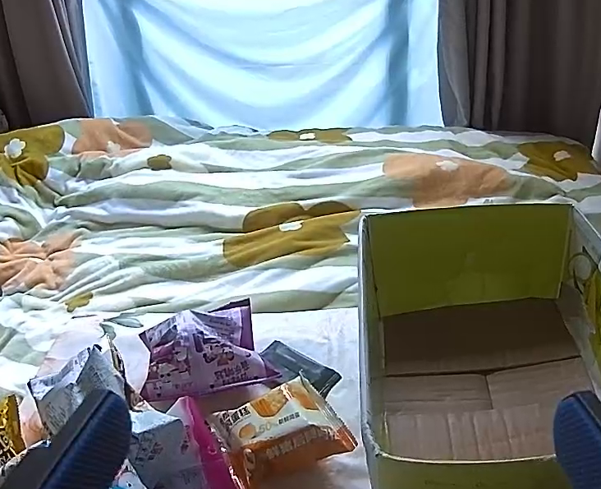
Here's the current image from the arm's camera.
**Which of the spot at pixel (201, 118) and the spot at pixel (518, 33) is the camera farther from? Reply in plain English.**
The spot at pixel (201, 118) is the more distant one.

**0.7 m — is the spot at pixel (334, 237) closer than that to the camera?**
Nope.

**Judging by depth only, is the spot at pixel (162, 61) nearer to the viewer than the spot at pixel (516, 84)?**
Nope.

**What's the additional depth of the spot at pixel (121, 97) compared with the spot at pixel (149, 220)? No need to be exact. Reply in plain English.**
Around 0.6 m deeper.

**Quick check: how far is the spot at pixel (149, 220) from the spot at pixel (121, 97)? No need to be exact. Reply in plain English.**
Approximately 0.8 m.

